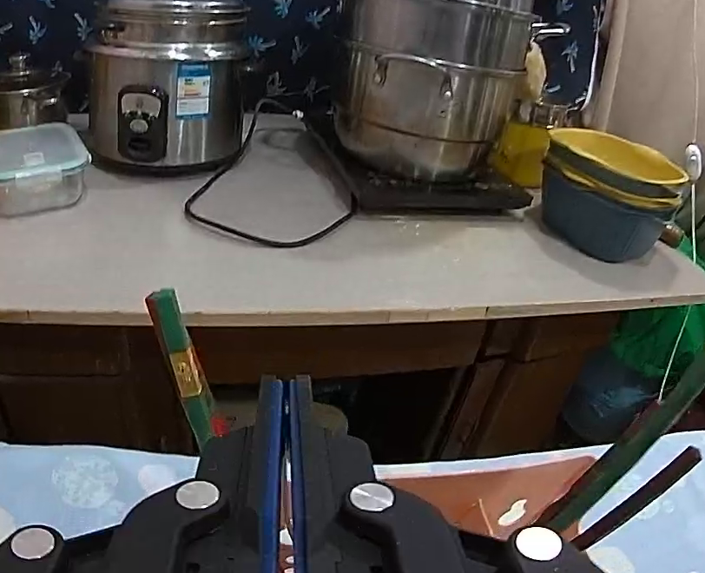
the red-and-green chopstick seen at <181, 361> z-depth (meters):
0.180
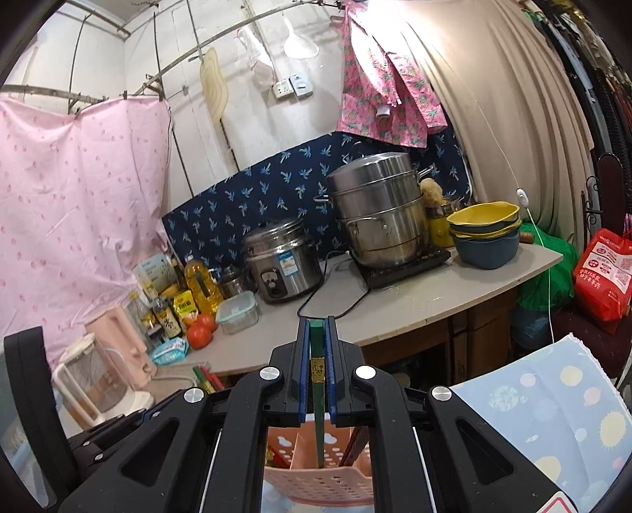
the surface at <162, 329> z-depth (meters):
0.803
